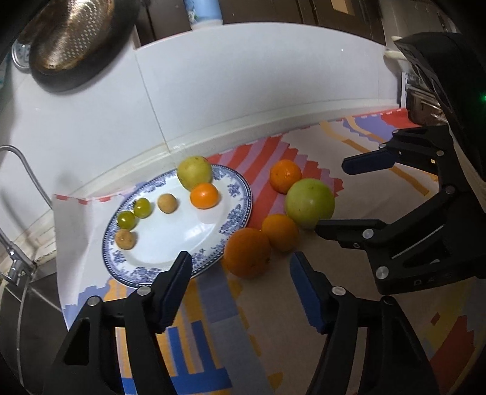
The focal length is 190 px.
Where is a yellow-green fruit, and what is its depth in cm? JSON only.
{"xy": [194, 170], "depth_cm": 23.9}
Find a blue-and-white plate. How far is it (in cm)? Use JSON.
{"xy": [200, 232], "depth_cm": 20.5}
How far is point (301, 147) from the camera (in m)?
0.311
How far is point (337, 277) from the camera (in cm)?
13.5
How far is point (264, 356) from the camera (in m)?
0.101
